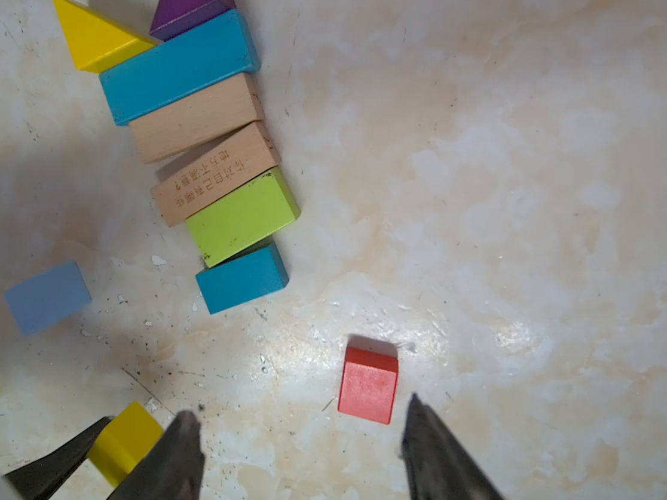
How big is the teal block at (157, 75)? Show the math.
Real span ≈ 9.3 cm
Edge pixels: (106, 97), (251, 37)
Span in pixels = √((251 - 106)² + (97 - 37)²) = 157 px
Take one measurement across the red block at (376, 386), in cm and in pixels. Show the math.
Real span ≈ 3.0 cm
Edge pixels: (342, 381), (395, 389)
Span in pixels = √((395 - 342)² + (389 - 381)²) = 54 px
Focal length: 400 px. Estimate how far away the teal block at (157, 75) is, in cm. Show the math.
Distance from the camera = focal length · real span / span in pixels = 400 · 9.3 / 157 = 23.7 cm
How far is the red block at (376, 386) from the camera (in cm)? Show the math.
Distance from the camera = focal length · real span / span in pixels = 400 · 3.0 / 54 = 22.2 cm
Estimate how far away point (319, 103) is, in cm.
22.5
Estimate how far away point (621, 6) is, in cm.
19.0
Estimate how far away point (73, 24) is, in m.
0.218
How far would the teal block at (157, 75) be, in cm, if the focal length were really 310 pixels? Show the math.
Distance from the camera = focal length · real span / span in pixels = 310 · 9.3 / 157 = 18.4 cm
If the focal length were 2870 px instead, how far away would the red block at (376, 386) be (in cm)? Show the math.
Distance from the camera = focal length · real span / span in pixels = 2870 · 3.0 / 54 = 159.4 cm
